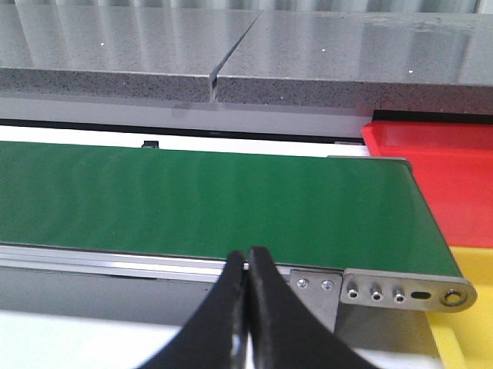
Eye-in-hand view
Left of the end effector or right of it, where's the yellow plastic tray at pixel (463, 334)? Answer: right
The yellow plastic tray: how far in front of the fingers, along the direction the hand points, in inches? Digits only. Answer: 5.1
